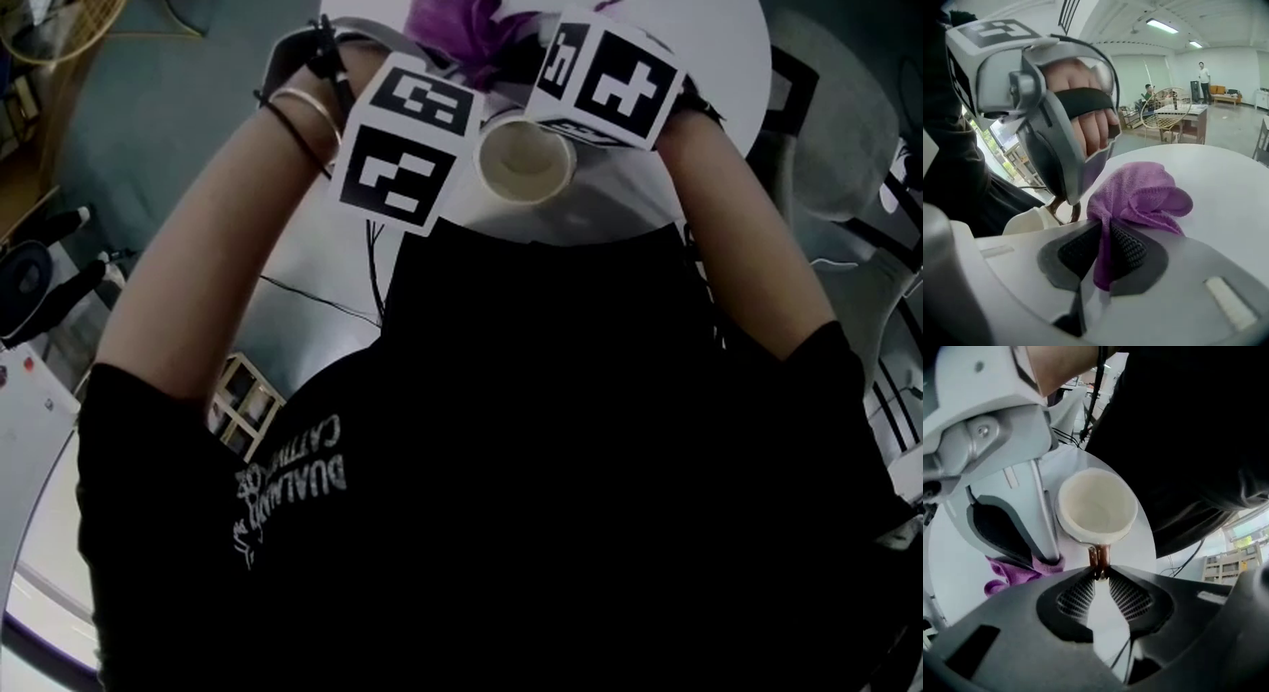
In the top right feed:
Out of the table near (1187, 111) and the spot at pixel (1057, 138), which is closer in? the spot at pixel (1057, 138)
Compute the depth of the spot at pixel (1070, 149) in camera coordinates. Its depth is about 0.068m.
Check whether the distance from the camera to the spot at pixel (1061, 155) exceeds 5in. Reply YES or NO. NO
